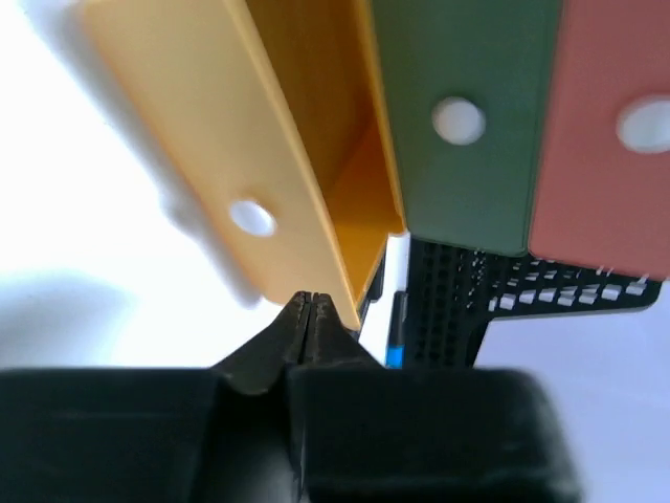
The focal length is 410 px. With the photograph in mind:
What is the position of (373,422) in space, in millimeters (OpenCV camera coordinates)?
(4, 13, 31)

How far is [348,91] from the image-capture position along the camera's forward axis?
31.0cm

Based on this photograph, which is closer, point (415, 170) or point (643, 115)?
point (643, 115)

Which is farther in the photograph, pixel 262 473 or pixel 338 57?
pixel 338 57

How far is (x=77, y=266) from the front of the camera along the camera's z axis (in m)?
0.16

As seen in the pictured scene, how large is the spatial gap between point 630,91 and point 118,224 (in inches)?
8.18

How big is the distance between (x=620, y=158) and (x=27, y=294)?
23.9cm

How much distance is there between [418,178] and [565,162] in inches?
2.89

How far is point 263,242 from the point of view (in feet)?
0.69

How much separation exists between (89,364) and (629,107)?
23.8 cm

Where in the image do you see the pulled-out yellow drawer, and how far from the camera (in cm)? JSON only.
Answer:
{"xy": [252, 157], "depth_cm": 16.2}

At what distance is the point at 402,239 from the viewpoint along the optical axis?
51.7 cm

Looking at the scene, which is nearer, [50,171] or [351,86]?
[50,171]

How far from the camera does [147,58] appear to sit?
14.4cm

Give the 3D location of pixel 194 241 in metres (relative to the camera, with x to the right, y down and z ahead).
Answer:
(-0.068, -0.007, 0.210)

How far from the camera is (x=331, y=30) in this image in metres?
0.27

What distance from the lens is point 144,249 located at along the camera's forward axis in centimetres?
18.4

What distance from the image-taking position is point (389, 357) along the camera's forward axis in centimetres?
54.2
